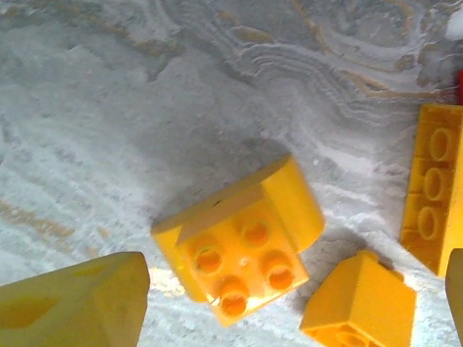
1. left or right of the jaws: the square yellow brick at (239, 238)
left
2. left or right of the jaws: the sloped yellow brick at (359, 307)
right
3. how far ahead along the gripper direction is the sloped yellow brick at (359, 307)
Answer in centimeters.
3.1 cm
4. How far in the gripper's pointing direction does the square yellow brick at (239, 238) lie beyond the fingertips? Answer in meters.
0.023 m
